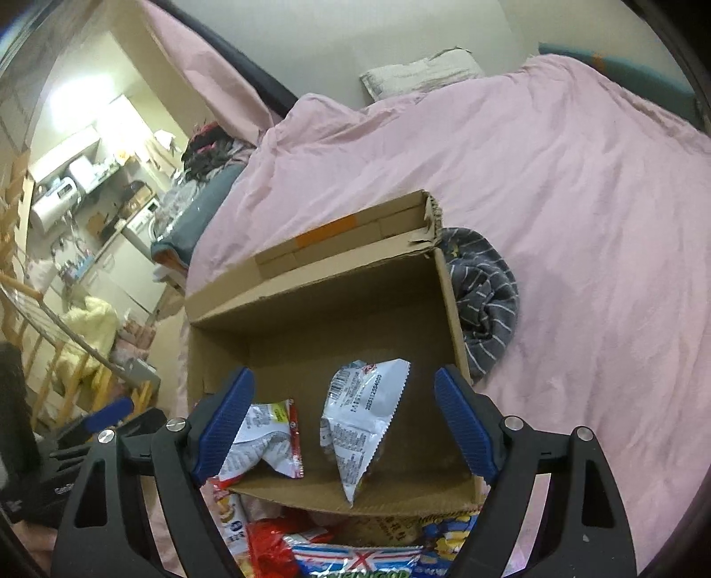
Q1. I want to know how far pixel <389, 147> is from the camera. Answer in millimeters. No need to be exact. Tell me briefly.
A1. Roughly 682 millimetres from the viewpoint.

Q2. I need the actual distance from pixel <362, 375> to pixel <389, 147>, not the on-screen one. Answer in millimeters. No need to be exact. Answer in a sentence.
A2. My estimate is 686 millimetres.

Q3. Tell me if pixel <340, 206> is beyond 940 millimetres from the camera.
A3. No

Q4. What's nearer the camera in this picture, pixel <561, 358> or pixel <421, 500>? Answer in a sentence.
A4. Pixel <421, 500> is closer.

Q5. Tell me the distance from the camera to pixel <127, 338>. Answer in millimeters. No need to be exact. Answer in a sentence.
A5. That's 1697 millimetres.

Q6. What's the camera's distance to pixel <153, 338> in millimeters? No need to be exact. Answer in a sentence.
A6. That's 1884 millimetres.

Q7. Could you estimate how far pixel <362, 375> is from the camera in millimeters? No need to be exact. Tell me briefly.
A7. About 205 millimetres from the camera.

